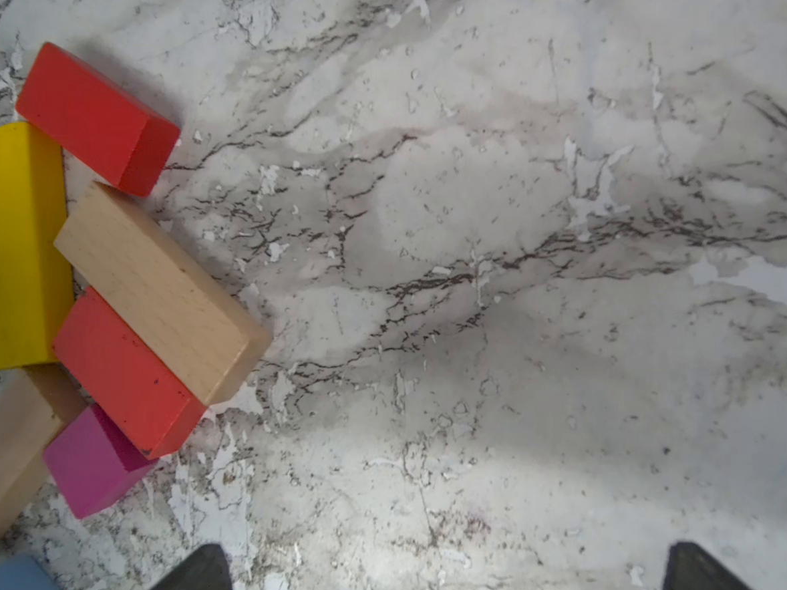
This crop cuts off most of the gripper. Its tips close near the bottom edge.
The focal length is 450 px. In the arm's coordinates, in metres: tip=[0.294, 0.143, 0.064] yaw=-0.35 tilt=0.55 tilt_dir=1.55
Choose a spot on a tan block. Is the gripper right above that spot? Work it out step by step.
Tan block: at (158, 288)
Where the gripper would land: (471, 487)
Error right in the picture ≈ -0.113 m
Error up in the picture ≈ 0.063 m
Picture right, in the arm's axes = (cos(yaw), sin(yaw)) = (cos(-0.35), sin(-0.35)) = (0.939, -0.343)
Picture up, in the arm's axes = (-sin(yaw), cos(yaw)) = (0.343, 0.939)
Move = error right · picture right + error up · picture up = -0.113 · (0.939, -0.343) + 0.063 · (0.343, 0.939) = (-0.084, 0.098) m
New position = tip + move = (0.294, 0.143) + (-0.084, 0.098) = (0.210, 0.241) m
Distance to move = √((-0.084)² + 0.098²) = 0.129 m
Lined up (within 0.02 m)? 0.129 ≥ 0.02, so no
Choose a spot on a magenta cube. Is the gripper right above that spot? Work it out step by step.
Magenta cube: at (95, 461)
Where the gripper would land: (471, 487)
Error right in the picture ≈ -0.141 m
Error up in the picture ≈ 0.003 m
Picture right, in the arm's axes = (cos(yaw), sin(yaw)) = (cos(-0.35), sin(-0.35)) = (0.939, -0.343)
Picture up, in the arm's axes = (-sin(yaw), cos(yaw)) = (0.343, 0.939)
Move = error right · picture right + error up · picture up = -0.141 · (0.939, -0.343) + 0.003 · (0.343, 0.939) = (-0.131, 0.051) m
New position = tip + move = (0.294, 0.143) + (-0.131, 0.051) = (0.163, 0.194) m
Distance to move = √((-0.131)² + 0.051²) = 0.141 m
Lined up (within 0.02 m)? 0.141 ≥ 0.02, so no
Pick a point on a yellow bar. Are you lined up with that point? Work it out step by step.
Yellow bar: at (19, 182)
Where the gripper would land: (471, 487)
Error right in the picture ≈ -0.180 m
Error up in the picture ≈ 0.105 m
Picture right, in the arm's axes = (cos(yaw), sin(yaw)) = (cos(-0.35), sin(-0.35)) = (0.939, -0.343)
Picture up, in the arm's axes = (-sin(yaw), cos(yaw)) = (0.343, 0.939)
Move = error right · picture right + error up · picture up = -0.180 · (0.939, -0.343) + 0.105 · (0.343, 0.939) = (-0.133, 0.160) m
New position = tip + move = (0.294, 0.143) + (-0.133, 0.160) = (0.161, 0.303) m
Distance to move = √((-0.133)² + 0.160²) = 0.208 m
Lined up (within 0.02 m)? 0.208 ≥ 0.02, so no
